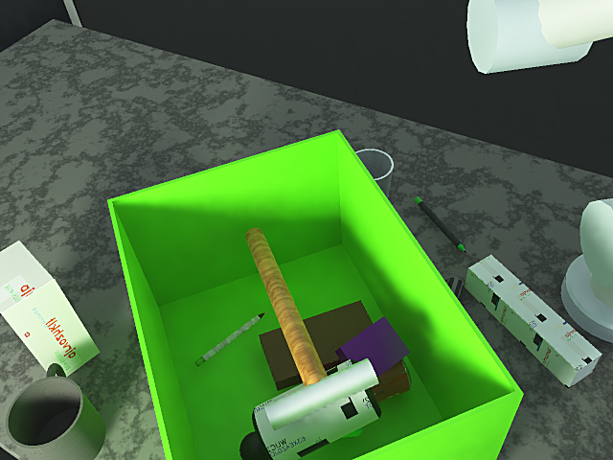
**Question:** From the camera's point of view, is the surface at (93, 161) more than 2 meters away?
a. Yes
b. No
**Answer:** b

**Question:** Can you tell me whether the surface at (576, 257) or the block at (375, 347) is closer to the camera?
a. the surface at (576, 257)
b. the block at (375, 347)
**Answer:** b

**Question:** If I'm looking through this camera, how far away is the pen at (440, 223)?
a. 0.336 meters
b. 0.933 meters
c. 0.560 meters
d. 0.202 meters
**Answer:** b

